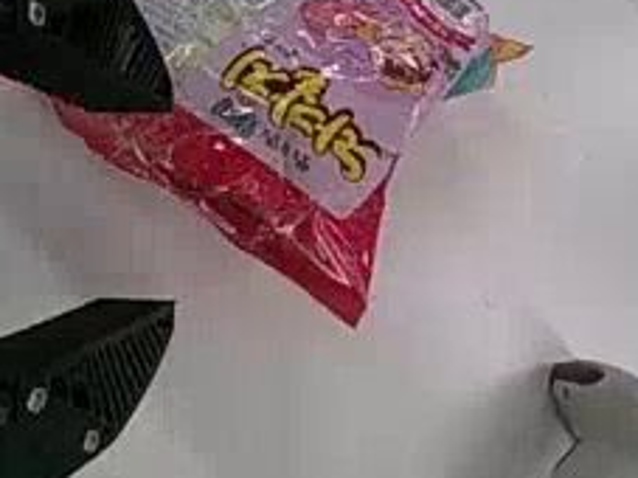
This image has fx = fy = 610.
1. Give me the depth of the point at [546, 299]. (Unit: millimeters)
Somewhere near 367 mm.
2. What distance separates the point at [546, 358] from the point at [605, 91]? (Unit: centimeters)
Somewhere around 24.2 cm.
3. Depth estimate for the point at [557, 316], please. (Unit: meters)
Somewhere near 0.367 m.
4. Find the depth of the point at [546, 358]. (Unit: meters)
The depth is 0.352 m.
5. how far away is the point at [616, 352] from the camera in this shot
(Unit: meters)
It's roughly 0.381 m from the lens.
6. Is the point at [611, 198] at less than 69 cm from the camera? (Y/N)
Y.
